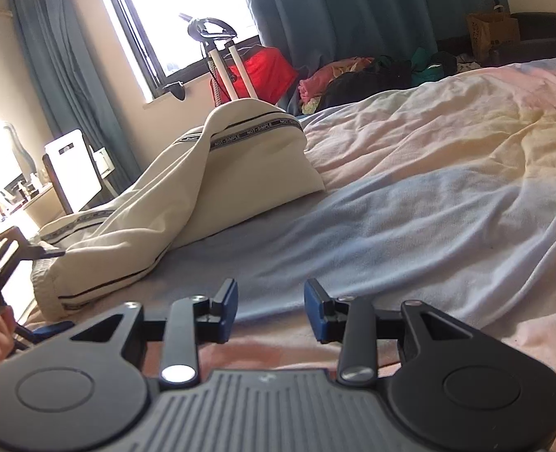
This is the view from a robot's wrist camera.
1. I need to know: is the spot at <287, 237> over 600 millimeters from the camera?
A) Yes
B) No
B
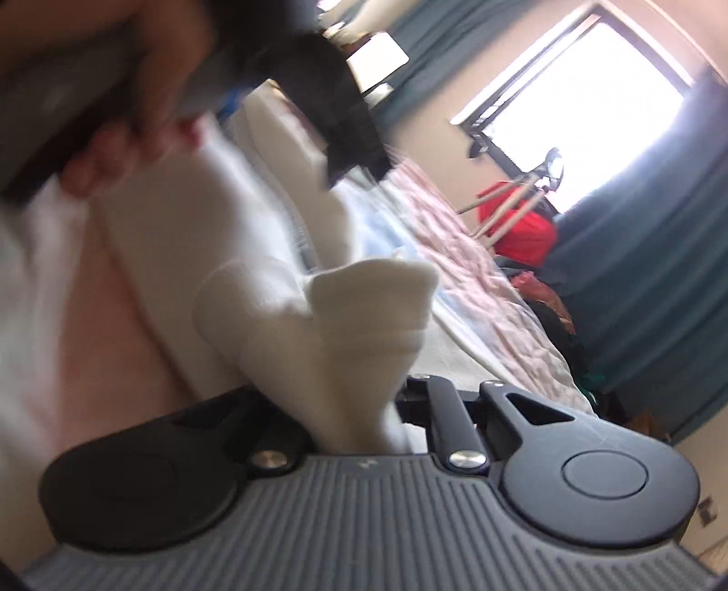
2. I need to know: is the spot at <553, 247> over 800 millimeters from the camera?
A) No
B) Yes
B
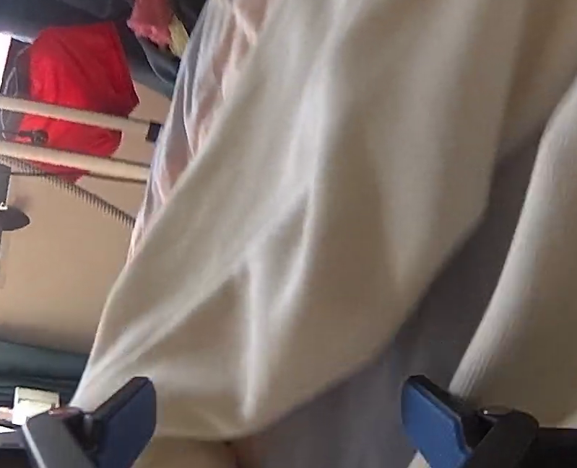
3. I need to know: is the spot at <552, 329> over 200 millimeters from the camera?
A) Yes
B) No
B
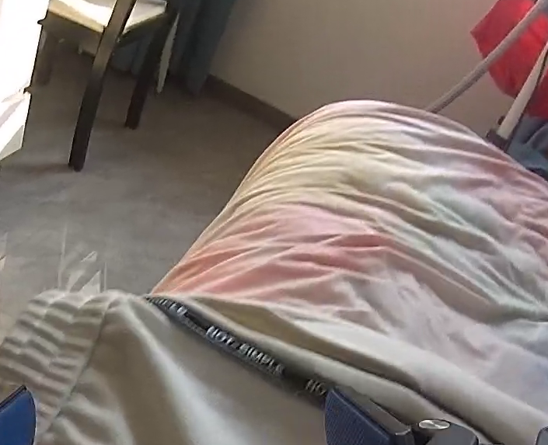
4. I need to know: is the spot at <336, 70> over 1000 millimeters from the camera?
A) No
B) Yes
B
